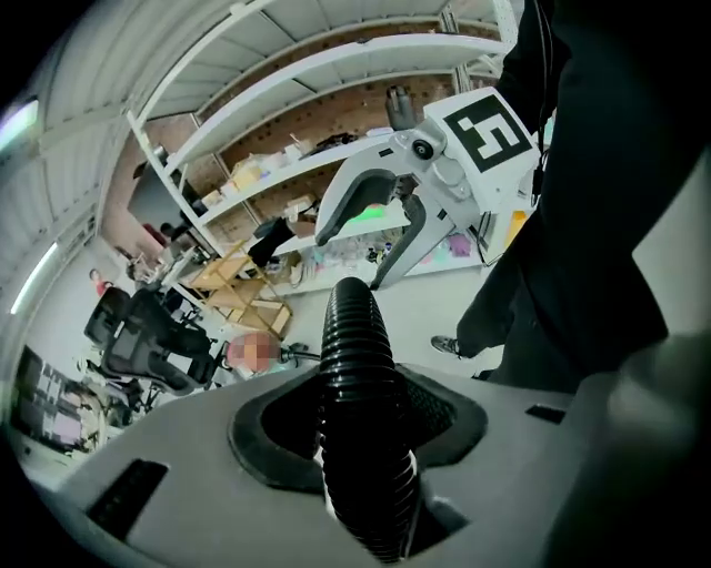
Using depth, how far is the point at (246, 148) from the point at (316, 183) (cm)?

71.0

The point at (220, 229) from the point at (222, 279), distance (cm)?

136.4

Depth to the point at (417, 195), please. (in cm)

12.8

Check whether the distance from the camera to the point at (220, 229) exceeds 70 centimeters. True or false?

True.

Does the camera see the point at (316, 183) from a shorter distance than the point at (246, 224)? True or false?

True.

